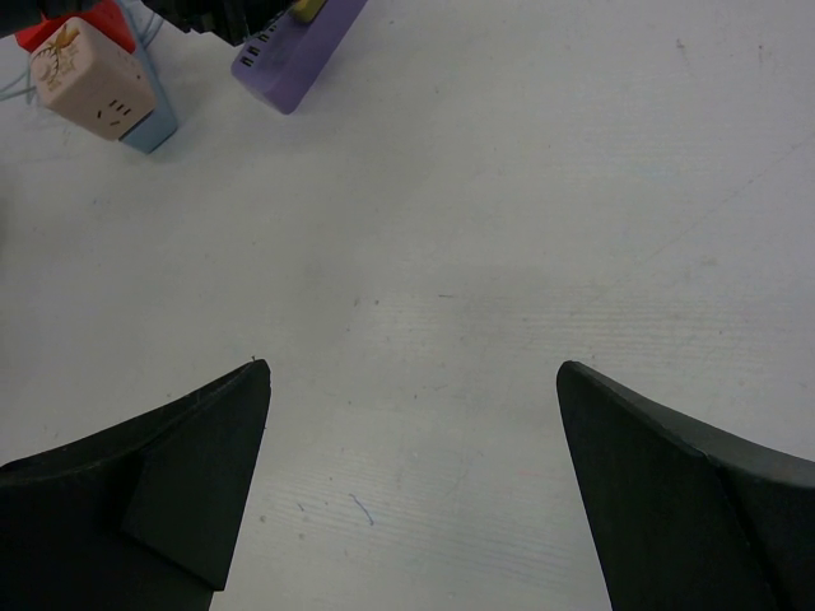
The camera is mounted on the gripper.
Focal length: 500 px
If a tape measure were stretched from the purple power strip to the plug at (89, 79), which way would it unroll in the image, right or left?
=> Left.
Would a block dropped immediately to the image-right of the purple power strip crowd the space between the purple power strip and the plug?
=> No.
